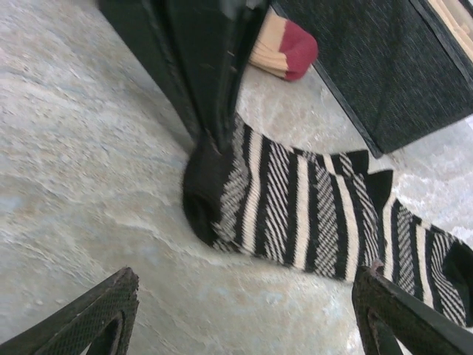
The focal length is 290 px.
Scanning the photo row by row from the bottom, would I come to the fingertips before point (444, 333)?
No.
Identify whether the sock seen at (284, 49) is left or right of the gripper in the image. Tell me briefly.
right
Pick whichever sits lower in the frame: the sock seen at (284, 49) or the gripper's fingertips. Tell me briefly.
The gripper's fingertips are lower in the frame.
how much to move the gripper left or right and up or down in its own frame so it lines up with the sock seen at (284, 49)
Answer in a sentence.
Move 1.4 inches right and 2.5 inches up.
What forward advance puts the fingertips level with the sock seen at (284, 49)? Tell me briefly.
Roughly 8.1 inches.
